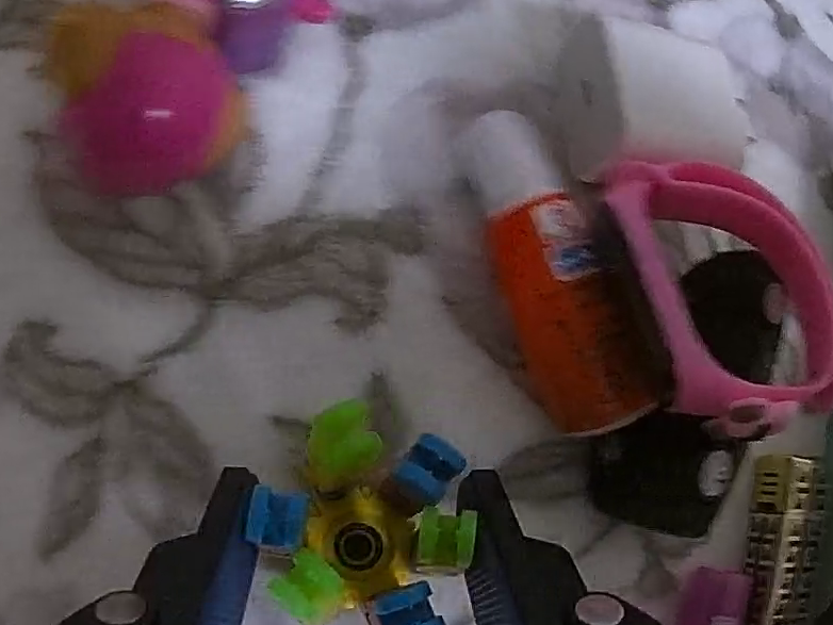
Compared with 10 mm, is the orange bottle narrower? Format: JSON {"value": false}
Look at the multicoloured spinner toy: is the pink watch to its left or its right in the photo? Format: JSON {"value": "right"}
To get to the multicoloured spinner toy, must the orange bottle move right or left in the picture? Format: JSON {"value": "left"}
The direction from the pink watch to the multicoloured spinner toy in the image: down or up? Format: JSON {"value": "down"}
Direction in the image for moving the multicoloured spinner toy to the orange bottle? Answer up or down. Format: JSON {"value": "up"}
